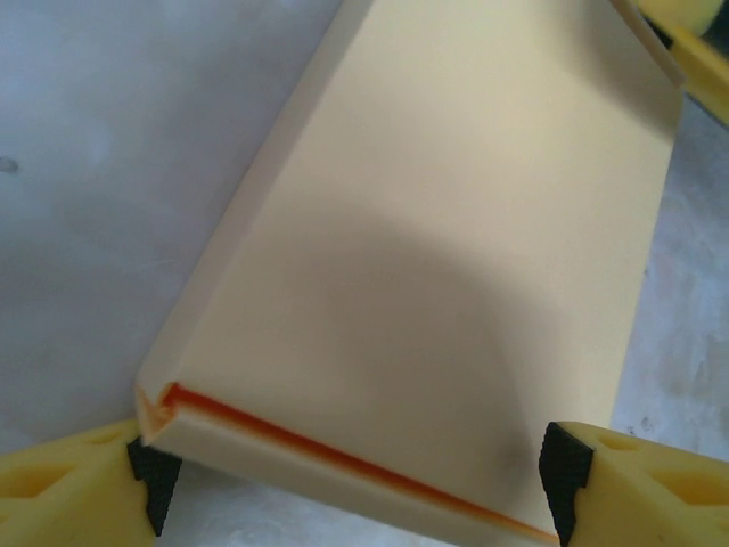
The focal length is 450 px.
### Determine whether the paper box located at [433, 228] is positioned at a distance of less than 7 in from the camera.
Yes.

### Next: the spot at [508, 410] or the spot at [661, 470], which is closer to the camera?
spot at [661, 470]

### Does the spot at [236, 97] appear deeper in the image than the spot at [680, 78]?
No.

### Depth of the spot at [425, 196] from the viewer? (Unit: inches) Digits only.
3.9

